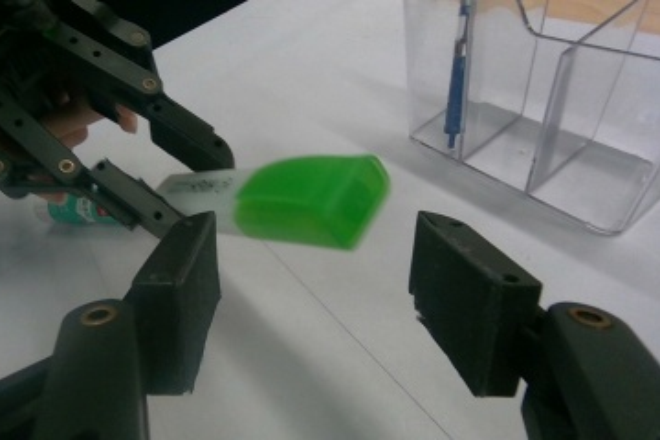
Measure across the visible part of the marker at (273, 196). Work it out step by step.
Physical size ≈ 2.2 cm
Opposite edges: (273, 164), (273, 239)
Apparent size = 239 - 164 = 75 px
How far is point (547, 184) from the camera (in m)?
0.197
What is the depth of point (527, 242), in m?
0.192
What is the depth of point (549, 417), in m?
0.061
